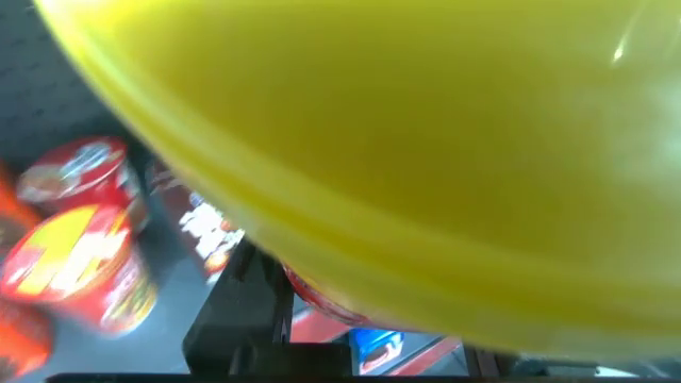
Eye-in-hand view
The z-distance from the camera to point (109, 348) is 330 mm.
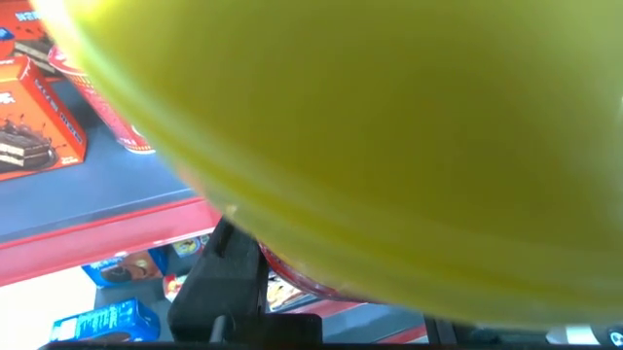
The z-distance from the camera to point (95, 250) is 297 mm.
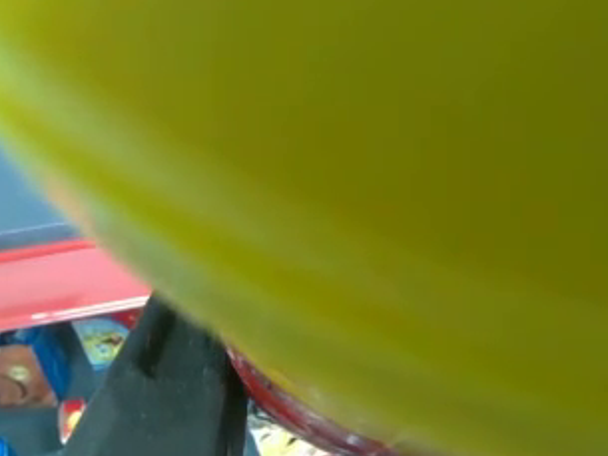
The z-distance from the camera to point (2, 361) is 644 mm.
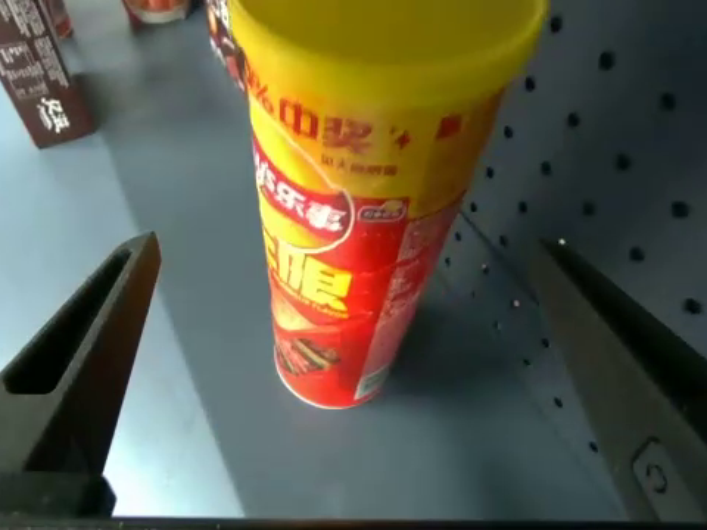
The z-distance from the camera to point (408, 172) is 115 mm.
